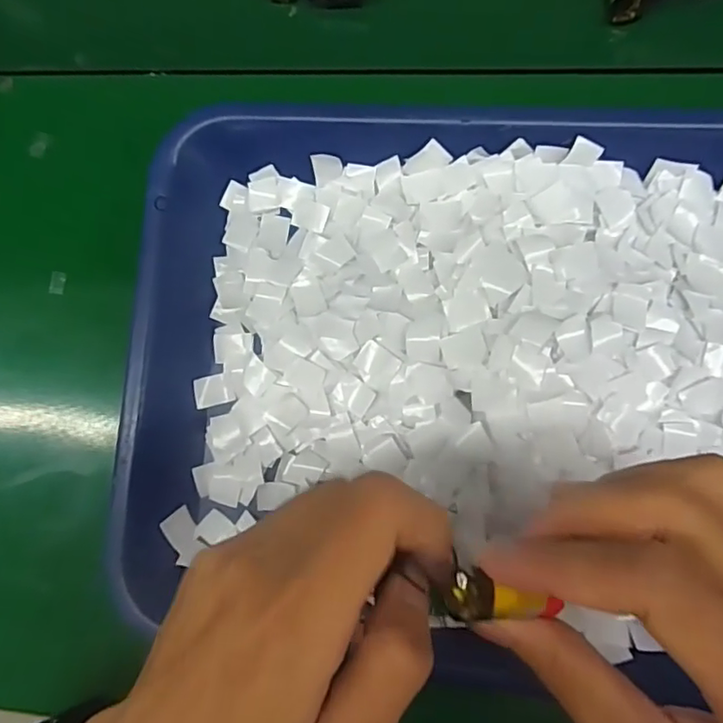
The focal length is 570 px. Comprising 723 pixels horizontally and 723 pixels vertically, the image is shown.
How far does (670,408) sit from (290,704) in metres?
0.20

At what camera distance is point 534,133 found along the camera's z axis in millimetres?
254

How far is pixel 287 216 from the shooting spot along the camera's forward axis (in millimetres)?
296

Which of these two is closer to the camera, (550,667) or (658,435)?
(550,667)

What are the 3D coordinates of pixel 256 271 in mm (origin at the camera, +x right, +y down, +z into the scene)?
(-54, -47, 291)

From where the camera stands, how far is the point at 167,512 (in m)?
0.28

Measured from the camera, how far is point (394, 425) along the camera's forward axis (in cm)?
26.9

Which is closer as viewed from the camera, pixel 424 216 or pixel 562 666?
pixel 562 666

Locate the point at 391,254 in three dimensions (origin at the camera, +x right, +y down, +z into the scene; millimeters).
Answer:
(15, -53, 278)

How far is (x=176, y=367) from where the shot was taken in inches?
11.01

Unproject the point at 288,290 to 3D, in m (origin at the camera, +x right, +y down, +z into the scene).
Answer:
(-0.037, -0.037, 0.289)

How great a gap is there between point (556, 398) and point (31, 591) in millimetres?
281

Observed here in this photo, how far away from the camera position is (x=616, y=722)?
0.536 feet

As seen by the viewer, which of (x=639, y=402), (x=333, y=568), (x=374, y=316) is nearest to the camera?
(x=333, y=568)

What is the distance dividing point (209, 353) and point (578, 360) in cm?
17.7

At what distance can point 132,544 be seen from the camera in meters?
0.27

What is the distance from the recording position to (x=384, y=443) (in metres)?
0.27

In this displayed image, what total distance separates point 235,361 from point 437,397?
10.5 cm

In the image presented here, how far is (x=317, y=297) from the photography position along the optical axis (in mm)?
285

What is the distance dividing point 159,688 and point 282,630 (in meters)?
0.05

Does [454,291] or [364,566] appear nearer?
[364,566]

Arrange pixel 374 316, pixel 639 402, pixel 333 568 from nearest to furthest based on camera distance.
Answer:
pixel 333 568 < pixel 639 402 < pixel 374 316

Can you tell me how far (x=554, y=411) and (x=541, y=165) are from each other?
4.47 inches
